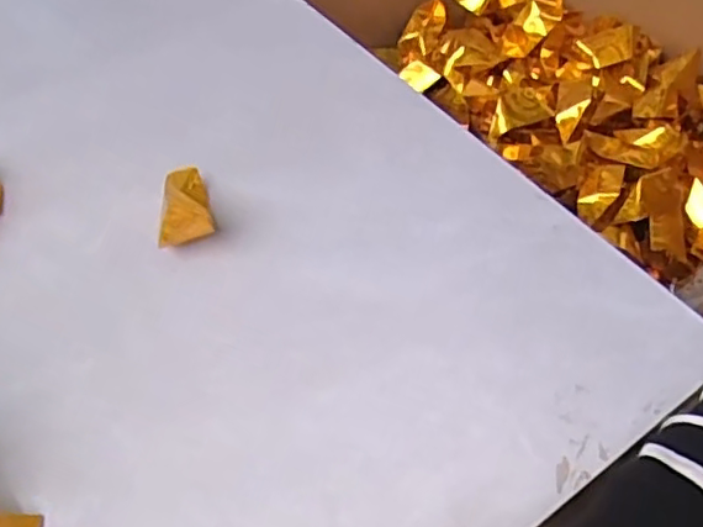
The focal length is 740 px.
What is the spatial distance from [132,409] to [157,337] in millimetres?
41

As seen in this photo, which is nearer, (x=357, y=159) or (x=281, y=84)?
(x=357, y=159)

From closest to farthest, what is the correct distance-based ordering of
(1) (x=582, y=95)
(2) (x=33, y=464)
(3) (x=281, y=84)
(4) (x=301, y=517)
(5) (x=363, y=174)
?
(4) (x=301, y=517) → (2) (x=33, y=464) → (5) (x=363, y=174) → (3) (x=281, y=84) → (1) (x=582, y=95)

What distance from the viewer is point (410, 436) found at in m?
0.351

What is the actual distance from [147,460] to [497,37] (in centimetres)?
51.1

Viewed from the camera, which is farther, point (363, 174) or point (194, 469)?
point (363, 174)

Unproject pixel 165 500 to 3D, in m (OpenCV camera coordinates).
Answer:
(-0.083, 0.108, 0.352)

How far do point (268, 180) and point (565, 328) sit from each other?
20.9cm

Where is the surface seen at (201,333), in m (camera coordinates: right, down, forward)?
(-0.077, 0.037, 0.403)

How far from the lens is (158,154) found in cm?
49.5

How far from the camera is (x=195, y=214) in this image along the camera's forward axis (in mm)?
426

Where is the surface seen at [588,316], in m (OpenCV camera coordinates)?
(0.123, 0.027, 0.372)

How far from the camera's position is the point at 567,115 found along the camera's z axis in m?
0.593

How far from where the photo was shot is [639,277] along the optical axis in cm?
38.0

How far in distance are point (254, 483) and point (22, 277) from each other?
0.198 meters

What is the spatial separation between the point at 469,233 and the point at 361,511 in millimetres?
169

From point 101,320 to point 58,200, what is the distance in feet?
0.368

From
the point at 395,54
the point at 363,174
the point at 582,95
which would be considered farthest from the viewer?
the point at 395,54

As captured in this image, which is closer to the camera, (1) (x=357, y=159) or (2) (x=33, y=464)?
(2) (x=33, y=464)

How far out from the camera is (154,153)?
1.636ft

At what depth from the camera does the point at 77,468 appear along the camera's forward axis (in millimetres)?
367

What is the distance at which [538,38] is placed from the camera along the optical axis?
63.9cm

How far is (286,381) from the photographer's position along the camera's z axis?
379 millimetres
